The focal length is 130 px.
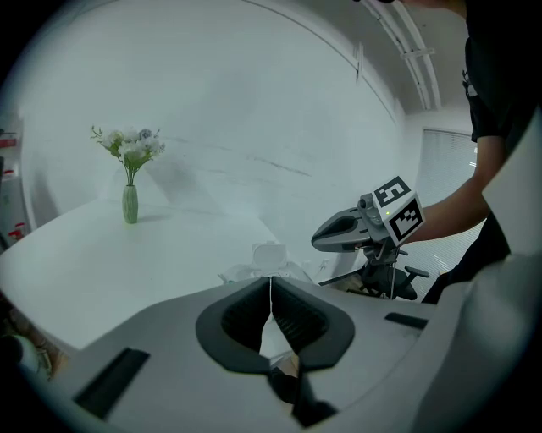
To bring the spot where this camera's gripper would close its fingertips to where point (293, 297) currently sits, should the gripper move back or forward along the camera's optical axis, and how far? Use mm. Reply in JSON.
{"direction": "back", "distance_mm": 34}

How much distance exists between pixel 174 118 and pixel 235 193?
51.6 centimetres

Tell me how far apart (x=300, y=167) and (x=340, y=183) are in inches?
17.64

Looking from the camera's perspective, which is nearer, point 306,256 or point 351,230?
point 351,230

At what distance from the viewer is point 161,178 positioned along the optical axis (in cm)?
52.0

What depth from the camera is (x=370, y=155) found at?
1078 millimetres

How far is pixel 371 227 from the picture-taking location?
0.625ft

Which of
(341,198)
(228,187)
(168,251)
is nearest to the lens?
(168,251)

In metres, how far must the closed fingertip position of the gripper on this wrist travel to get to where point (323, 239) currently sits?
0.150

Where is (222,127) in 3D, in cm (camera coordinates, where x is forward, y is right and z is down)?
(55.7, -26.0, -45.7)

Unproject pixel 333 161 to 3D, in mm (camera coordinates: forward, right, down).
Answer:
(909, 475, -432)

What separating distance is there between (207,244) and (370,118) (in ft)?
5.691

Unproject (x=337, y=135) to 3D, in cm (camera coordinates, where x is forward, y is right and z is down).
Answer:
(84.8, 50.8, -63.1)

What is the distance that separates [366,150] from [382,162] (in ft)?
1.469

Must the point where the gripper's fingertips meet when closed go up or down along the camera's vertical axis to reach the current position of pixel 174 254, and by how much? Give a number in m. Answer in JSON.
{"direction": "down", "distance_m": 0.057}

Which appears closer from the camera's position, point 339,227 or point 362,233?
point 362,233

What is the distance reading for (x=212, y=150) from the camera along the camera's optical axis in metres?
0.580

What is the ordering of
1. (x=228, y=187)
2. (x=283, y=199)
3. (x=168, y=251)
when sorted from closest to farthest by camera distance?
(x=168, y=251), (x=228, y=187), (x=283, y=199)

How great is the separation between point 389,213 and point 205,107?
82.1 cm

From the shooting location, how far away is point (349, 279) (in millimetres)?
1782

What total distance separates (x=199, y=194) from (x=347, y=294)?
73.0 centimetres

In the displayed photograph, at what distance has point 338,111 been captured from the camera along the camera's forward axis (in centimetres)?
77.7

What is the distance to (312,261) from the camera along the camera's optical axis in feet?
4.046

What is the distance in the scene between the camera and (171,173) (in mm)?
534

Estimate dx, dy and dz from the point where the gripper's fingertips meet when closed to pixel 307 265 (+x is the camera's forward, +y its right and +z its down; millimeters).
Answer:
(1115, 347, 459)

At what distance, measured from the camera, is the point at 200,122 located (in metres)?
0.505

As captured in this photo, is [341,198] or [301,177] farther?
[341,198]
